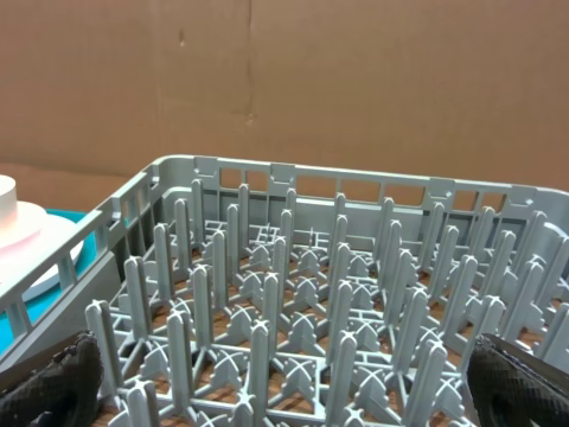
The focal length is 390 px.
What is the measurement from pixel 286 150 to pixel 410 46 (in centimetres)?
22.5

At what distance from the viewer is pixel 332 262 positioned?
425mm

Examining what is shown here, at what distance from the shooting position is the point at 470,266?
320 mm

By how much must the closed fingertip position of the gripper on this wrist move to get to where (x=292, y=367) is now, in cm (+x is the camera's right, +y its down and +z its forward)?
(0.7, 8.6, 20.6)

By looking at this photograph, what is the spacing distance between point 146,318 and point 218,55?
398mm

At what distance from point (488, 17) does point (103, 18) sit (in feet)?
1.745

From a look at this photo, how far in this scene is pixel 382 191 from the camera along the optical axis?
1.524 ft

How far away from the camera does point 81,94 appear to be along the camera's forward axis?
618 millimetres

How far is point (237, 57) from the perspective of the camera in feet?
1.810

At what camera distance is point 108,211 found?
0.349m

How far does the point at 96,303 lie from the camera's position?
23.6 cm

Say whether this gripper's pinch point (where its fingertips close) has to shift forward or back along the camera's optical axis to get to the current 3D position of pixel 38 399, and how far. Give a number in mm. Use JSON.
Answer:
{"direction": "back", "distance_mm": 23}

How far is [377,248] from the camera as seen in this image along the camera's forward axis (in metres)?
0.467

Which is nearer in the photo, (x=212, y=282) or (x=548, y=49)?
(x=212, y=282)

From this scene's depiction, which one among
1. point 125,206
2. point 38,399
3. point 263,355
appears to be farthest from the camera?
point 125,206

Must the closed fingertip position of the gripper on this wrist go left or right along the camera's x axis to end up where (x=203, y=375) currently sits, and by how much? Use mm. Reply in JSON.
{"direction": "left", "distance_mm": 62}

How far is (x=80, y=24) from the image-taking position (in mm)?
569

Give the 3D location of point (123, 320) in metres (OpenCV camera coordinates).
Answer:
(-0.140, 0.093, 0.333)

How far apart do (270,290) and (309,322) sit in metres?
0.081

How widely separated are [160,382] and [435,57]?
50.0 cm

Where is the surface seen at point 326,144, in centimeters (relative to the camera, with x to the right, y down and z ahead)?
(6.4, -10.5, 58.6)

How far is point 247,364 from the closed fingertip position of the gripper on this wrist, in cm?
21.6

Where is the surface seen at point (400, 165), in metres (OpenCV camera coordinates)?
(0.175, -0.073, 0.582)

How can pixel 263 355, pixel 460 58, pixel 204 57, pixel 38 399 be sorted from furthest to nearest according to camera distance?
pixel 204 57, pixel 460 58, pixel 263 355, pixel 38 399

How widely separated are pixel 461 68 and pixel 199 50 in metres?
0.366

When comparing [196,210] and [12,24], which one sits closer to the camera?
[196,210]

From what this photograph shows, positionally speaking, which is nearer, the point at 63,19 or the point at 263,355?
the point at 263,355
